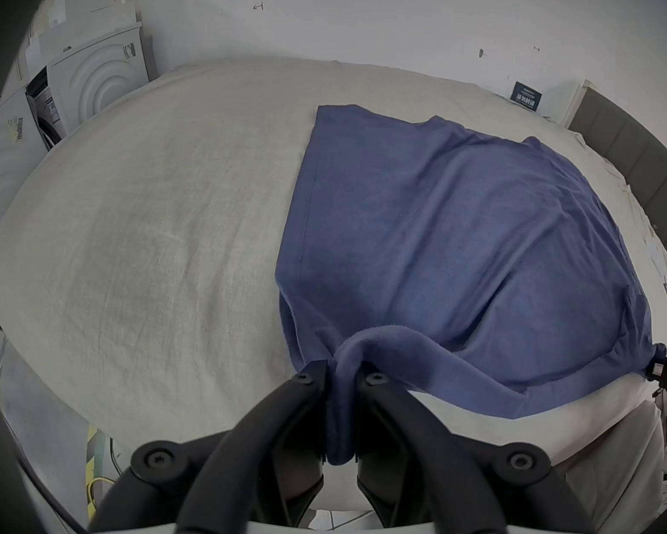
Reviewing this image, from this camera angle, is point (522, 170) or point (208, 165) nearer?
point (208, 165)

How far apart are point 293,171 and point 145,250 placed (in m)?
0.183

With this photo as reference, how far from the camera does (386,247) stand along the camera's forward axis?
20.6 centimetres

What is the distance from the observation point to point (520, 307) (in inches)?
7.12

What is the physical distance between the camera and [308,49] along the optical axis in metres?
0.758

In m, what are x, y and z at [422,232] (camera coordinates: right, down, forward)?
(0.083, -0.032, 0.214)

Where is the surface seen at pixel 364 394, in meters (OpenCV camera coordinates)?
(0.011, 0.045, 0.077)

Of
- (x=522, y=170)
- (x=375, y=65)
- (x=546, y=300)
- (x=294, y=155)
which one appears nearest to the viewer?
(x=546, y=300)

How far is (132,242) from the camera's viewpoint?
0.656 ft

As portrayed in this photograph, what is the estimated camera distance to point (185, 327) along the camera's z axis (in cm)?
16.1

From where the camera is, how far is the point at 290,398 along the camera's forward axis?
0.075 metres

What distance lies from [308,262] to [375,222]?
3.01 inches

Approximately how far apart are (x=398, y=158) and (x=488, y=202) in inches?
5.05

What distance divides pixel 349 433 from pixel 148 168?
393 millimetres

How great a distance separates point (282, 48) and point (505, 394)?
4.174ft

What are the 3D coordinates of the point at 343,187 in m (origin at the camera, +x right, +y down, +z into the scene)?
(0.011, -0.085, 0.250)

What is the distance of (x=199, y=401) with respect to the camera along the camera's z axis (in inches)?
5.29

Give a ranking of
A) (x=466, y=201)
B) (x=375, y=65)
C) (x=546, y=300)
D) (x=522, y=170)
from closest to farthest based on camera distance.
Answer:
1. (x=546, y=300)
2. (x=466, y=201)
3. (x=522, y=170)
4. (x=375, y=65)

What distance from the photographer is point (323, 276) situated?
0.621 ft

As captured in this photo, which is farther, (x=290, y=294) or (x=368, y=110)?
(x=368, y=110)

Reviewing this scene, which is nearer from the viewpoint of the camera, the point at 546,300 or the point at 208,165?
the point at 546,300

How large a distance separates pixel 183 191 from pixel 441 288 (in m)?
0.290

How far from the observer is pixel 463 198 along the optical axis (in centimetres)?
25.4
